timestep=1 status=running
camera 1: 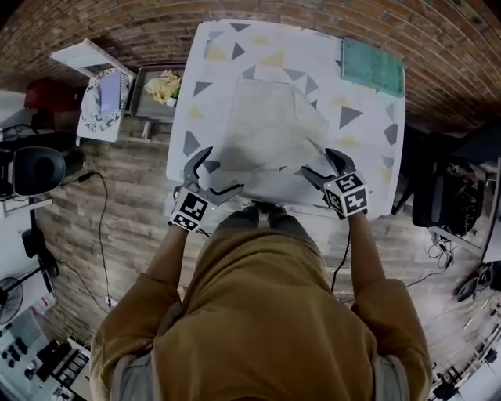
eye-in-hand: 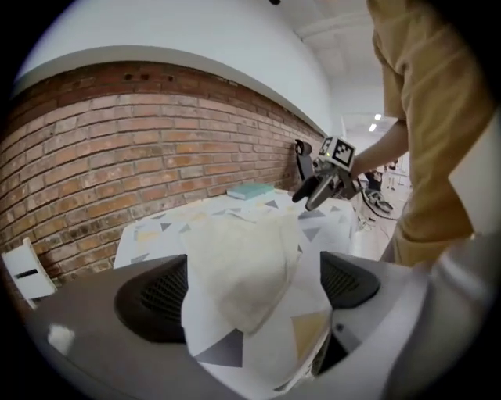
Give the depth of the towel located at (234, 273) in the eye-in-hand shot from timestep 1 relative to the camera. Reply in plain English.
It's 7.2 inches away.

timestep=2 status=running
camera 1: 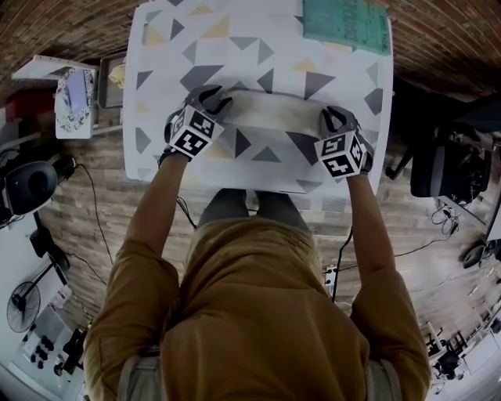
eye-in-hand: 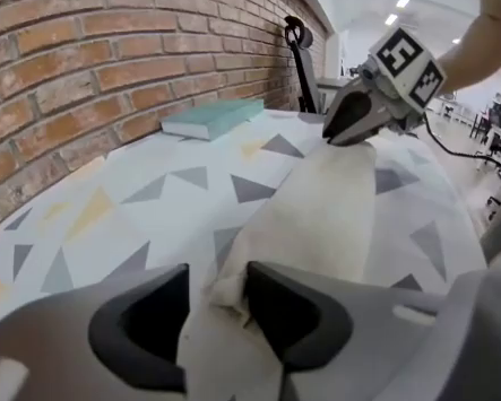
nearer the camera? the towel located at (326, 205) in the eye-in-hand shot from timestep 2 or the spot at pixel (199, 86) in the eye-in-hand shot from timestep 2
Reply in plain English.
It's the towel located at (326, 205) in the eye-in-hand shot from timestep 2.

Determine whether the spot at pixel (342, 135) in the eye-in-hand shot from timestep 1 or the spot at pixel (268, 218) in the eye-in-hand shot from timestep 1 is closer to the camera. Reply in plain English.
The spot at pixel (268, 218) in the eye-in-hand shot from timestep 1 is closest.

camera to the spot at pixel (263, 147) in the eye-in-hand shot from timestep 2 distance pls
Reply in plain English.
About 11.1 inches from the camera.

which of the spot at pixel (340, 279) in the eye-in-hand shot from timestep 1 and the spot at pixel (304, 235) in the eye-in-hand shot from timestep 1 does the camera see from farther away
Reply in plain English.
The spot at pixel (304, 235) in the eye-in-hand shot from timestep 1.

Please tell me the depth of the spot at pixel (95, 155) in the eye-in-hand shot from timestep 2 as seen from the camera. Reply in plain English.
About 9.8 inches.

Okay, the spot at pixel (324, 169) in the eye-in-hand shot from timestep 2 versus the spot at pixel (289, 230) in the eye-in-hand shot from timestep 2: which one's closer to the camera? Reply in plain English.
That's the spot at pixel (289, 230) in the eye-in-hand shot from timestep 2.

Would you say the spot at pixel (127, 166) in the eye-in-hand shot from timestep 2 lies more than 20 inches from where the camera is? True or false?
false

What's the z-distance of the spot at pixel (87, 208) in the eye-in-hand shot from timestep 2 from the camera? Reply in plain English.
That's 6.5 inches.

